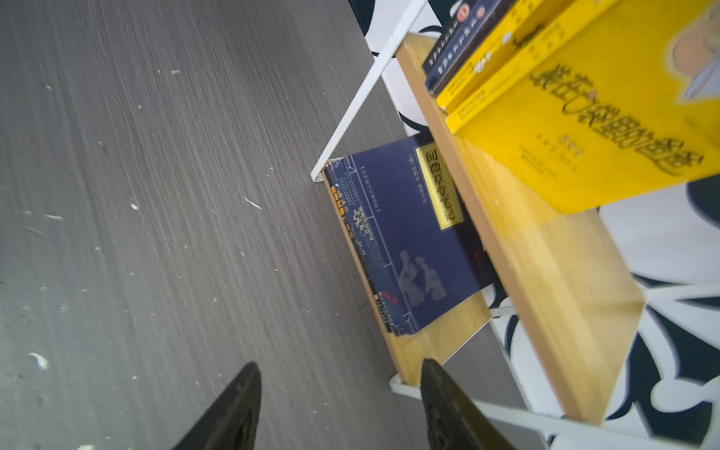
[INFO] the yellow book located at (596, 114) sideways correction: Right: 0.158 m.
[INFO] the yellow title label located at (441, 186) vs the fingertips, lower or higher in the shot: Higher.
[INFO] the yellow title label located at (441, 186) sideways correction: Right: 0.120 m.
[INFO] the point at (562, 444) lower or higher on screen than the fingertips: Lower.
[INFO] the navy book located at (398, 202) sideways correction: Right: 0.066 m.
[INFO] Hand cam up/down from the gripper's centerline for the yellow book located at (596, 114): Up.
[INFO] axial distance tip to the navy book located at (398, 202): 0.208 m.
